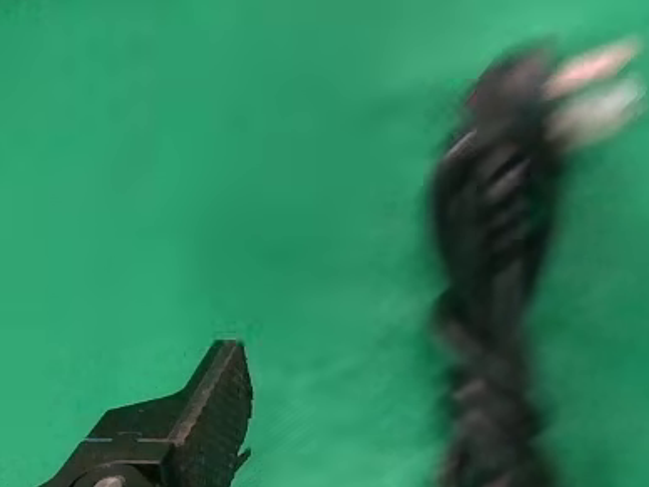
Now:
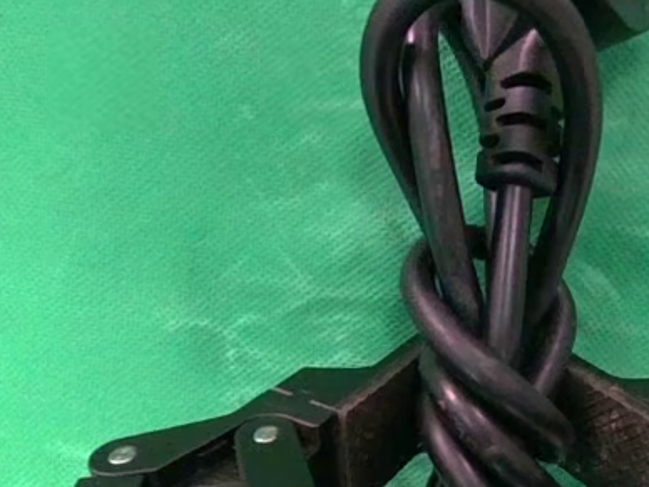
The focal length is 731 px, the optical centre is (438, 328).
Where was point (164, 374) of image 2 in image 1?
hidden
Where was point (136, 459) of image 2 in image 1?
on the gripper
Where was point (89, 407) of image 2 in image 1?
hidden
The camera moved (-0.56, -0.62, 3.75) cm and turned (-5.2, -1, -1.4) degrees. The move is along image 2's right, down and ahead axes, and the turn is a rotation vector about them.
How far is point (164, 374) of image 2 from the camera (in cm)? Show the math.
In image 1: hidden, so can't triangulate
Estimated depth ≈ 18.3 cm
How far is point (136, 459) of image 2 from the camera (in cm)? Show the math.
In image 1: it moves with the camera, so can't triangulate
Estimated depth ≈ 11.5 cm
